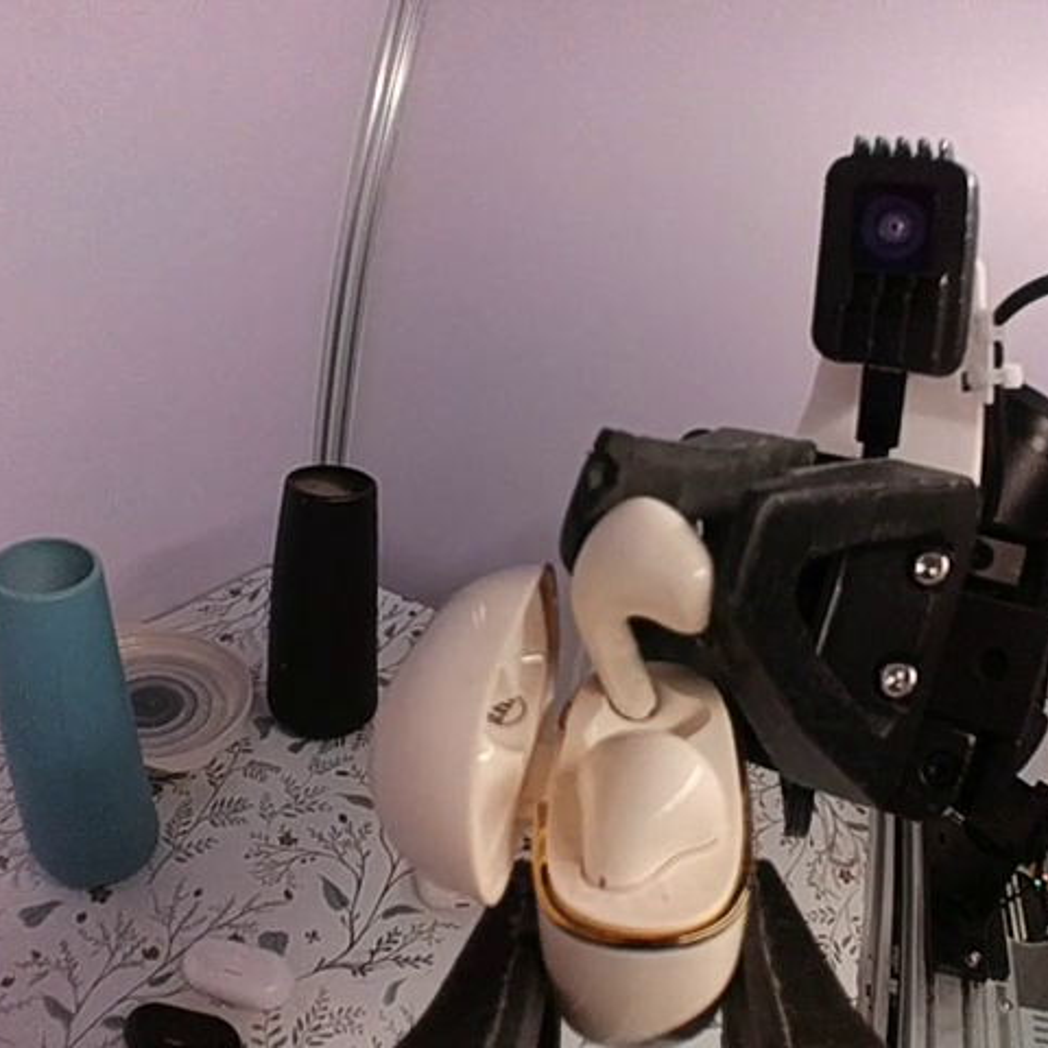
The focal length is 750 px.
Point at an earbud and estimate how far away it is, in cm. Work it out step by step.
Position in the image: (645, 592)
Opposite edges: (592, 666), (687, 519)
Size in the image = sqrt((687 - 592)^2 + (666 - 519)^2) = 175 px
True size ≈ 2.1 cm
Distance from the camera = focal length * true size / size in the image = 750 * 2.1 / 175 = 9.0 cm
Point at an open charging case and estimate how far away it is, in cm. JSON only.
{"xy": [627, 876], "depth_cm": 6.3}
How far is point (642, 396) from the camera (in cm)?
73.1
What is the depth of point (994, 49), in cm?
54.1
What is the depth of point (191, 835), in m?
0.422
